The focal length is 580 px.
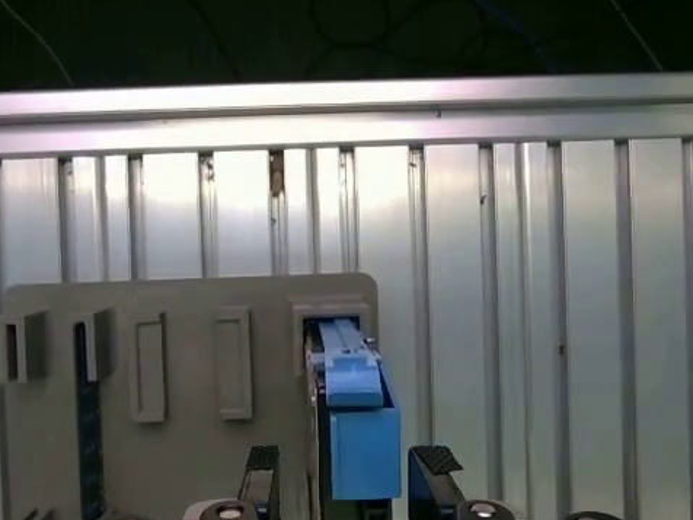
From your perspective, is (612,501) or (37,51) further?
(37,51)

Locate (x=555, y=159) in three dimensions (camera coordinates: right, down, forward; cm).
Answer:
(12.1, -5.8, 34.1)

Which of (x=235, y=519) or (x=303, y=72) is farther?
(x=303, y=72)

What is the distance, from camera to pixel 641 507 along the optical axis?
347 mm

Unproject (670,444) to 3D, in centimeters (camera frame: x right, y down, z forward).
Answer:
(18.8, 10.7, 34.7)

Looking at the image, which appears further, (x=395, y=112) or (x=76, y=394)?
(x=395, y=112)

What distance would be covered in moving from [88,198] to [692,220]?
34.9 centimetres

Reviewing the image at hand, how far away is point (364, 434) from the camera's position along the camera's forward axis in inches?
6.74

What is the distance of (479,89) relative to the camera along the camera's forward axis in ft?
1.09

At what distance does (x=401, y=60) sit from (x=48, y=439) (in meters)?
1.01

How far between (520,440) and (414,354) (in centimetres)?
8.0

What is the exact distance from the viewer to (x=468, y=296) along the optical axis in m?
0.34

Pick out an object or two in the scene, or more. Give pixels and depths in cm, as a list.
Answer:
- ribbed metal table (574, 331): 34.2 cm
- grey fixture (188, 345): 31.5 cm

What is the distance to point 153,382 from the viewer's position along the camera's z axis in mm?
307

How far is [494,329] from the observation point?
13.39 inches

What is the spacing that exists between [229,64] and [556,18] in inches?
26.15

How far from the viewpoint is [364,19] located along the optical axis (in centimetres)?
113.6

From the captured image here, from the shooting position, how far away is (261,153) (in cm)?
32.5
